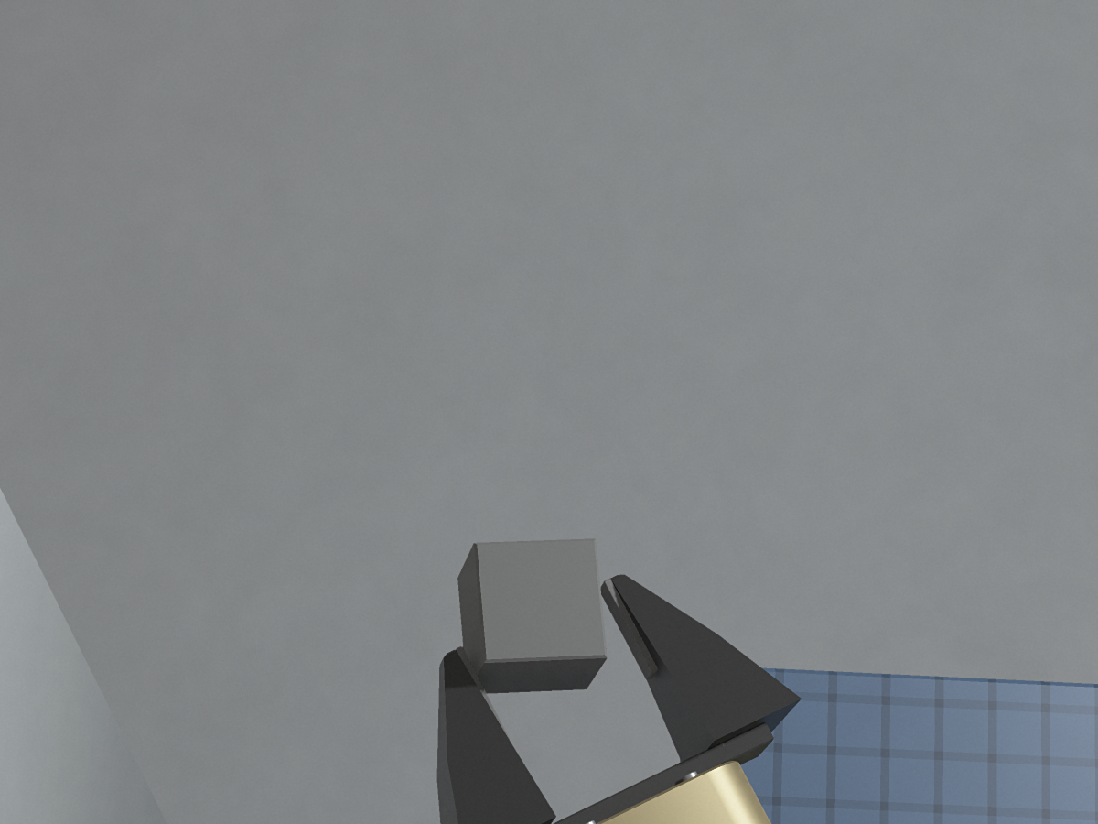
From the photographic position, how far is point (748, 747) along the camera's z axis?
0.95 m

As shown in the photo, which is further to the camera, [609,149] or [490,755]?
[609,149]

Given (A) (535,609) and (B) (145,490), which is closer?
(A) (535,609)

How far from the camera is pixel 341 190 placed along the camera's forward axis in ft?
7.35

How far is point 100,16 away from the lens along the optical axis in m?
2.28

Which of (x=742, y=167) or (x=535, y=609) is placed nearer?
(x=535, y=609)

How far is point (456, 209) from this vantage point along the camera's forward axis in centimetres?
223.9

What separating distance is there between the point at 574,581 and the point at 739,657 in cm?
5.4

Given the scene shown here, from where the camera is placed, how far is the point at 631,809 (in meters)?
0.94

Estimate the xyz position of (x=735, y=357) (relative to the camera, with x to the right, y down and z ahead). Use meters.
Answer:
(0.126, -0.037, 2.210)

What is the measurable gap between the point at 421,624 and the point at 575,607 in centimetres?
120.4

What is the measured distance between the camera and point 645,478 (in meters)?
2.18

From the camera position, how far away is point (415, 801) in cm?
211.4

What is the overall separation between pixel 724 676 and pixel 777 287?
4.218 ft

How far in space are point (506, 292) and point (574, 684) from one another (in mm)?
1258

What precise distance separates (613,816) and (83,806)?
57.0 centimetres

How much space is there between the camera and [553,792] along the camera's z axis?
6.948ft

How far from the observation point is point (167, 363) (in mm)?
2201

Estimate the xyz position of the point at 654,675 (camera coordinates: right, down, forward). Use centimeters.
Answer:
(3.1, 7.8, 97.0)

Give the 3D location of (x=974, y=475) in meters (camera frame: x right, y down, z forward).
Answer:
(0.286, 0.043, 2.189)

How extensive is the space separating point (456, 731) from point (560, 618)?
0.147 feet
